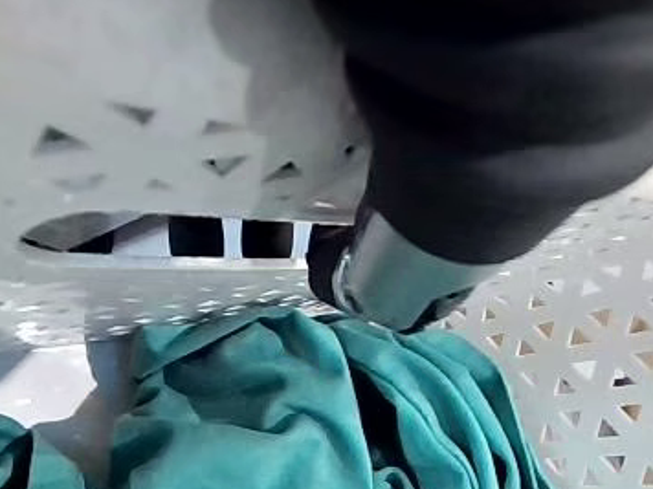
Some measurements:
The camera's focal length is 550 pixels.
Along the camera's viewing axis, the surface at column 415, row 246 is 0.082 m out.
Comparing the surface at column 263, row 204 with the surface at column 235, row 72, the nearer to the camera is the surface at column 235, row 72.
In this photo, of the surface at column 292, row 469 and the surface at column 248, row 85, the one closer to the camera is the surface at column 248, row 85.
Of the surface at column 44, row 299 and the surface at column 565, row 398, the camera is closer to the surface at column 44, row 299.
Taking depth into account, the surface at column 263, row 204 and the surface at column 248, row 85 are 0.033 m apart.
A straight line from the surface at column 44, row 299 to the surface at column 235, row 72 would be 0.080 m long.
